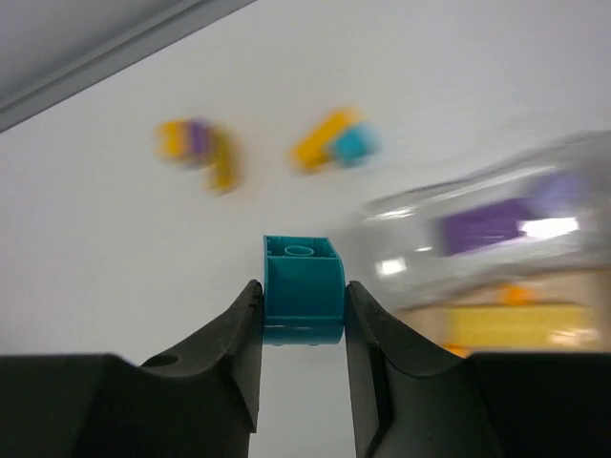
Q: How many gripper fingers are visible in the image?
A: Two
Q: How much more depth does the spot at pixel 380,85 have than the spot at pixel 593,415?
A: 308 mm.
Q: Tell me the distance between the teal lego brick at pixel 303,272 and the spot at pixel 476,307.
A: Approximately 213 mm.
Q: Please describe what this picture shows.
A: A black two-fingered gripper holds a teal block above a white surface on which blurred colourful blocks and a clear container can be seen.
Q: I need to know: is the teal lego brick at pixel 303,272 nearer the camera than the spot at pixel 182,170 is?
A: Yes.
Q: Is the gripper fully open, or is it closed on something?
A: Closed on an object
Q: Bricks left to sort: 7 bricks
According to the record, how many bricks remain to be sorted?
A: 7 bricks
